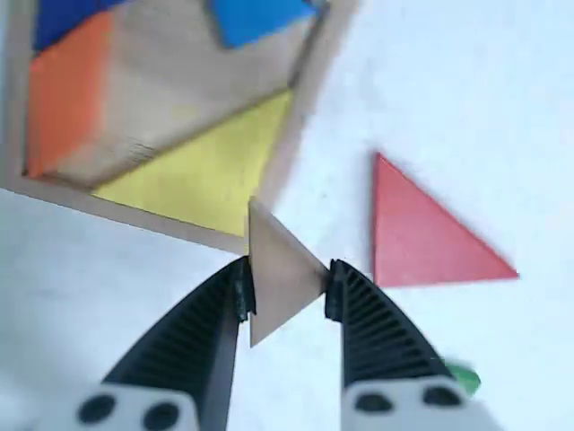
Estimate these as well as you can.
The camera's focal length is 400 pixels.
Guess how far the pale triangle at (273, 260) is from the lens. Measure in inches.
5.0 inches from the camera.
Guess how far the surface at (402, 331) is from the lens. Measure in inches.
3.8 inches from the camera.
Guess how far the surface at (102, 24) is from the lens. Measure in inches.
6.1 inches from the camera.
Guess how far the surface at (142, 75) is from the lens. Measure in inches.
6.5 inches from the camera.
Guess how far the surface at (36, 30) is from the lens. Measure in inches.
6.1 inches from the camera.
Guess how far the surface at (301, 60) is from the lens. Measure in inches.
6.3 inches from the camera.
